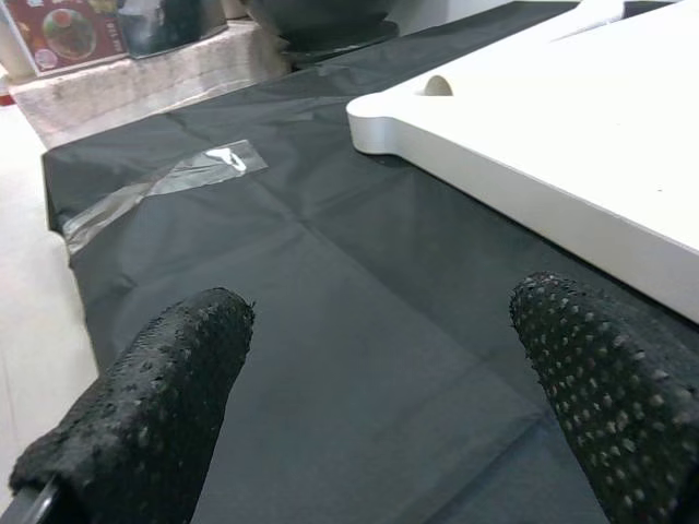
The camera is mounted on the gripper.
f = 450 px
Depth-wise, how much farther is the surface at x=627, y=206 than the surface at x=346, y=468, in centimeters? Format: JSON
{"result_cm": 5.2}
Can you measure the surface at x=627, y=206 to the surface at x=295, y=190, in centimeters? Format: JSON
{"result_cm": 21.1}
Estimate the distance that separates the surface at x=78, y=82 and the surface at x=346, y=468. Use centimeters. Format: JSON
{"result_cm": 98.6}
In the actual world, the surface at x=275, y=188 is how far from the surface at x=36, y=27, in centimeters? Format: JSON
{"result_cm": 81.7}
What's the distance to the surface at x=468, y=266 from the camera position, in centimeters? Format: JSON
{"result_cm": 23.4}
